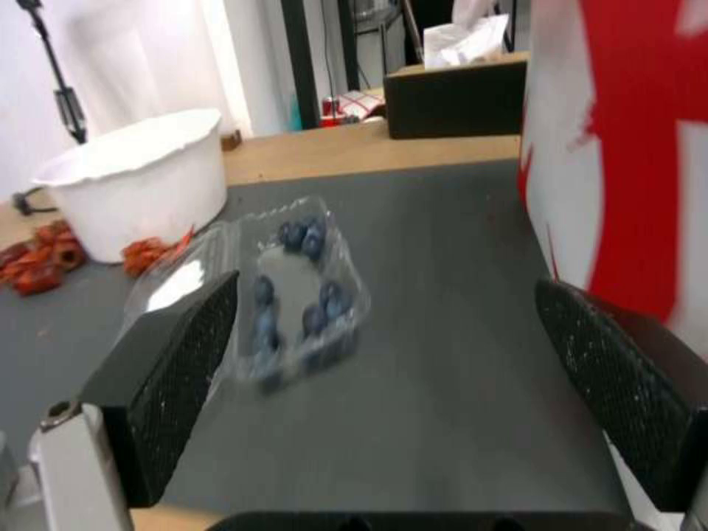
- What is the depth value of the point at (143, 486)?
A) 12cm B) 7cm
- B)
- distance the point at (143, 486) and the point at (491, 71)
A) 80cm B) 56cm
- B)
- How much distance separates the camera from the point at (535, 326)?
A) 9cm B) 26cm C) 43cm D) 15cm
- B)
